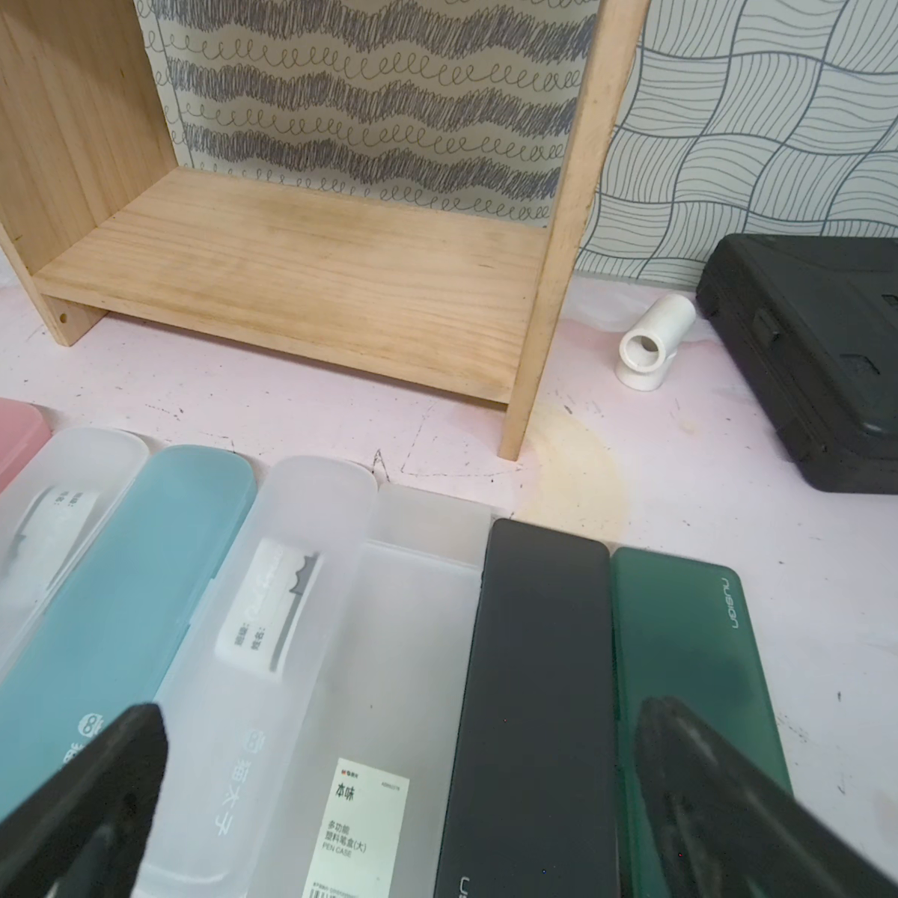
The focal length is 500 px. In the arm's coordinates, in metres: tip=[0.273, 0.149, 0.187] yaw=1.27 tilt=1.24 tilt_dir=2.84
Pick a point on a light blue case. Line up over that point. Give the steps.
Light blue case: pixel (96, 659)
Going straight down, the gripper lands at: (390, 857)
Error right in the image ≈ -0.153 m
Error up in the image ≈ 0.074 m
Image right, in the arm's axes = (cos(yaw), sin(yaw)) = (cos(1.27), sin(1.27)) = (0.296, 0.955)
Image up, in the arm's axes = (-sin(yaw), cos(yaw)) = (-0.955, 0.296)
Move = error right * image right + error up * image up = -0.153 * (0.296, 0.955) + 0.074 * (-0.955, 0.296) = (-0.116, -0.124) m
Target = tip + move = (0.273, 0.149) + (-0.116, -0.124) = (0.157, 0.025) m
Distance to move = sqrt((-0.116)^2 + (-0.124)^2) = 0.170 m
Lined up already (within 0.02 m)? 0.170 >= 0.02, so no
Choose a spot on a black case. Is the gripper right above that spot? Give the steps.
Black case: pixel (530, 828)
Going straight down, the gripper lands at: (390, 857)
Error right in the image ≈ 0.057 m
Error up in the image ≈ 0.010 m
Image right, in the arm's axes = (cos(yaw), sin(yaw)) = (cos(1.27), sin(1.27)) = (0.296, 0.955)
Image up, in the arm's axes = (-sin(yaw), cos(yaw)) = (-0.955, 0.296)
Move = error right * image right + error up * image up = 0.057 * (0.296, 0.955) + 0.010 * (-0.955, 0.296) = (0.007, 0.057) m
Target = tip + move = (0.273, 0.149) + (0.007, 0.057) = (0.280, 0.206) m
Distance to move = sqrt(0.007^2 + 0.057^2) = 0.057 m
Lined up (within 0.02 m)? 0.057 >= 0.02, so no
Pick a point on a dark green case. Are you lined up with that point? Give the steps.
Dark green case: pixel (684, 637)
Going straight down, the gripper lands at: (390, 857)
Error right in the image ≈ 0.149 m
Error up in the image ≈ 0.086 m
Image right, in the arm's axes = (cos(yaw), sin(yaw)) = (cos(1.27), sin(1.27)) = (0.296, 0.955)
Image up, in the arm's axes = (-sin(yaw), cos(yaw)) = (-0.955, 0.296)
Move = error right * image right + error up * image up = 0.149 * (0.296, 0.955) + 0.086 * (-0.955, 0.296) = (-0.038, 0.168) m
Target = tip + move = (0.273, 0.149) + (-0.038, 0.168) = (0.235, 0.317) m
Distance to move = sqrt((-0.038)^2 + 0.168^2) = 0.172 m
Lined up (within 0.02 m)? 0.172 >= 0.02, so no
